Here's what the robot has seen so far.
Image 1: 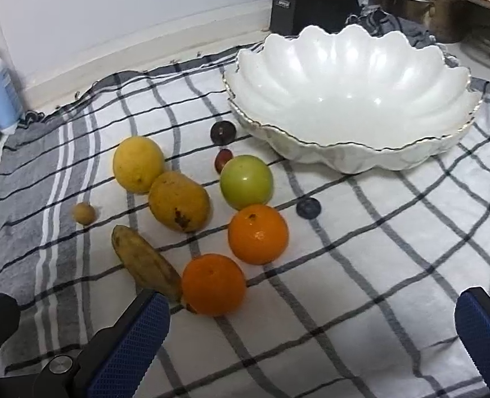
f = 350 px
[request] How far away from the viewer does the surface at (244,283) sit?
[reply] about 24.0 cm
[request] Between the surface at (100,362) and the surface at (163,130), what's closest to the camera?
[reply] the surface at (100,362)
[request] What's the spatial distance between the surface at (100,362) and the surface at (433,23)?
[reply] about 69.6 cm
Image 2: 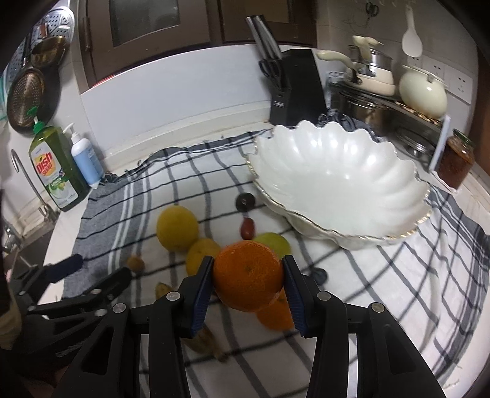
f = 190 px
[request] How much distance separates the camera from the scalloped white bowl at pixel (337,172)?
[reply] about 31.7 cm
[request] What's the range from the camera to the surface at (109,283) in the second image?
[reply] about 11.2 cm
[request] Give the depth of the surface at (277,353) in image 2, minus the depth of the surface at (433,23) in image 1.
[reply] -38.3 cm
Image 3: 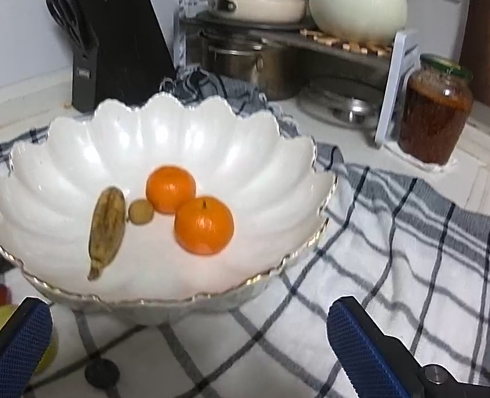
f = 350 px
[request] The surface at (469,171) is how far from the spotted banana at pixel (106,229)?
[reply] about 51.9 cm
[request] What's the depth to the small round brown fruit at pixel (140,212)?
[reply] about 29.3 cm
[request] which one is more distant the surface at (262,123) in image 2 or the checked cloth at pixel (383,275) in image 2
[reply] the surface at (262,123) in image 2
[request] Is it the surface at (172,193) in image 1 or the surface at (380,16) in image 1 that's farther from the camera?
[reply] the surface at (380,16) in image 1
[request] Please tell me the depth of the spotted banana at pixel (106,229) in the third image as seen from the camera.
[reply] about 25.1 cm
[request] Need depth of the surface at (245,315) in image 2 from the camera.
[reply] about 17.1 cm
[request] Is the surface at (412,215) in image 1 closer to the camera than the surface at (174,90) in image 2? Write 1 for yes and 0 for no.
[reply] 1
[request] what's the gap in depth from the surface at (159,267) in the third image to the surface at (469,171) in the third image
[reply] about 21.1 cm
